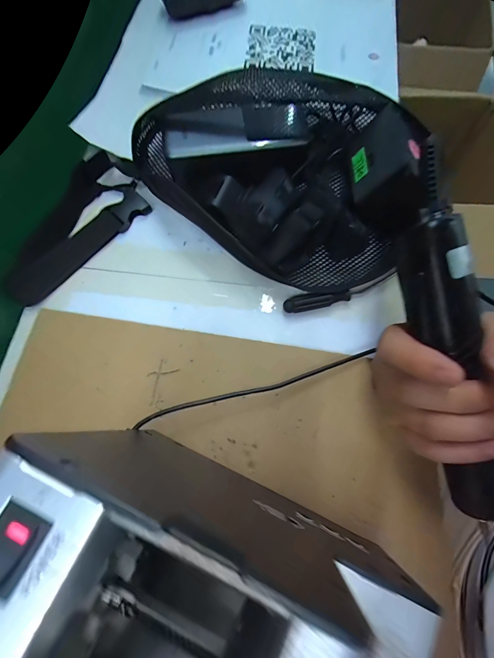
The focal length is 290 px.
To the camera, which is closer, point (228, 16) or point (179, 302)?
point (179, 302)

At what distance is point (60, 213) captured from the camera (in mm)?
290

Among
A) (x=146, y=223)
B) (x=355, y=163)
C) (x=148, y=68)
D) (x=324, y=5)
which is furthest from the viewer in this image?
(x=324, y=5)

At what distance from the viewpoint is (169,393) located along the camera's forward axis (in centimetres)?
23.9

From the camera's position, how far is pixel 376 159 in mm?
226

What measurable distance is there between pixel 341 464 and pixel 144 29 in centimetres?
54.6

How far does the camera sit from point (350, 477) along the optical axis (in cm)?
21.1

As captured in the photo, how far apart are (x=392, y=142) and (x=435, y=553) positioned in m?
0.312

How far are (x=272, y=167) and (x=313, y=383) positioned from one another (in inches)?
7.61

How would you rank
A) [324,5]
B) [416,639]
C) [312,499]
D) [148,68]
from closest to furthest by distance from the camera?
[416,639], [312,499], [148,68], [324,5]

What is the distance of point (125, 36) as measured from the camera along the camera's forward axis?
0.375 metres

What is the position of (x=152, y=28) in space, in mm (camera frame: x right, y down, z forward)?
(-118, -379, 385)

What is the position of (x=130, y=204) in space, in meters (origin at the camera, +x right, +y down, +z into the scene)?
(-0.112, -0.120, 0.292)

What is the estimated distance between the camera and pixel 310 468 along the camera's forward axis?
0.215 m

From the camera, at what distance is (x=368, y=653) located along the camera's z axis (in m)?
0.119

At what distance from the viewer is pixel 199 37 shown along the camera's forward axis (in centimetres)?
38.3

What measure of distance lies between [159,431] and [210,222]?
0.548 feet

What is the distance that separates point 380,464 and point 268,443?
8.6 centimetres

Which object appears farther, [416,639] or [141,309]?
[141,309]

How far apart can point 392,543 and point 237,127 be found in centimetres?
35.5

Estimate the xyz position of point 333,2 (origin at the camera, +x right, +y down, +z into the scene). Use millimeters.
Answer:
(214, -795, 717)

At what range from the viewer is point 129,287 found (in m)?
0.272

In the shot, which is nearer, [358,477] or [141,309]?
[358,477]
